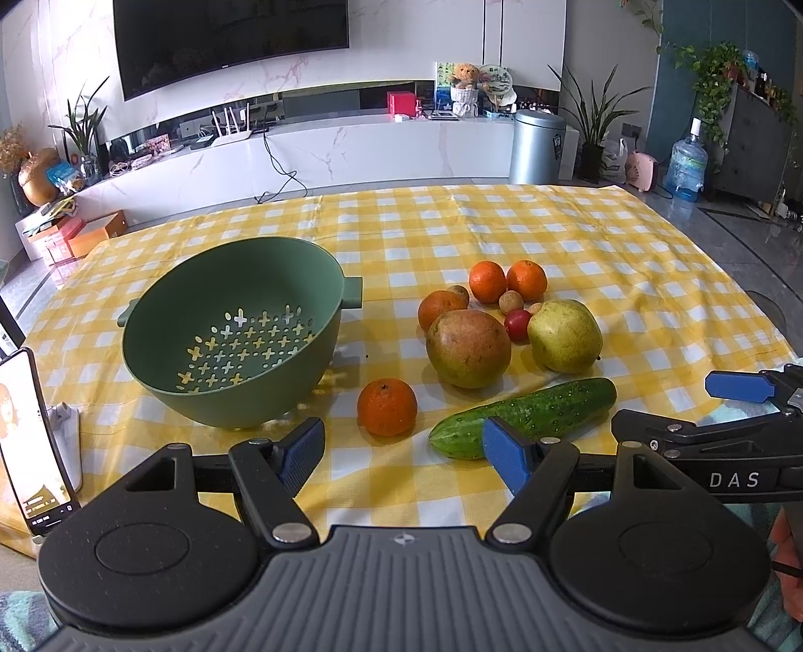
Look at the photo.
* **deeper of the orange @ 386,403 and the green colander:** green colander
* **the orange @ 386,403 width, estimated (cm):** 4.5
